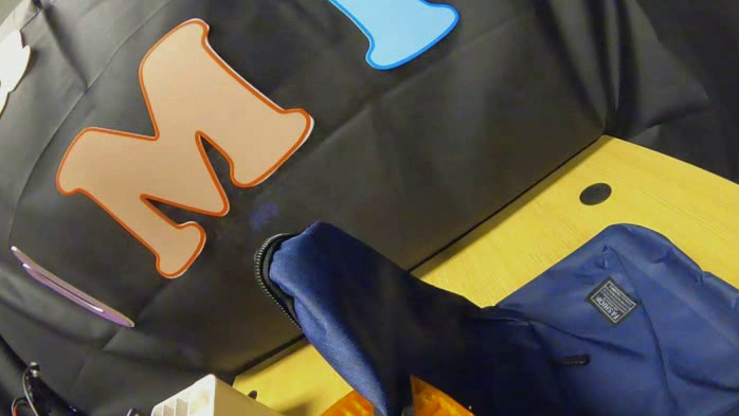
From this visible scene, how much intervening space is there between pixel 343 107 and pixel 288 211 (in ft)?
0.630

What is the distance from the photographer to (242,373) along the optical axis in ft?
2.122

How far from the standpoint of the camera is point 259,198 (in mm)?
492

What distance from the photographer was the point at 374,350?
4.80 inches

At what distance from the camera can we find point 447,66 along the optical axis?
461 millimetres

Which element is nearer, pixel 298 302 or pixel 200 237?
pixel 298 302

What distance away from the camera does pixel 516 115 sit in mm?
503

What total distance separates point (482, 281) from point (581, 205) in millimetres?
214

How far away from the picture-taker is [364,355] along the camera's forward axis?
0.378 ft

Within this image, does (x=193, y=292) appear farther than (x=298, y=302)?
Yes

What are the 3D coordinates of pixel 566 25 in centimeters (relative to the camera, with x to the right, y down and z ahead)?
(32.3, -36.8, 42.9)

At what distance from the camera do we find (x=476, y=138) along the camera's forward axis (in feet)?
1.673

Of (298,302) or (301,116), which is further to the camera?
(301,116)

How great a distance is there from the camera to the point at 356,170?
19.71 inches

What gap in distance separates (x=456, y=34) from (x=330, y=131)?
25.7 centimetres

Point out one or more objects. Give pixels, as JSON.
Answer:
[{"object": "blue schoolbag", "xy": [651, 356]}]

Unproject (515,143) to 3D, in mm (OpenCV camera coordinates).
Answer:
(241, -127, 522)

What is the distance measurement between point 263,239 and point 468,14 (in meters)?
0.515
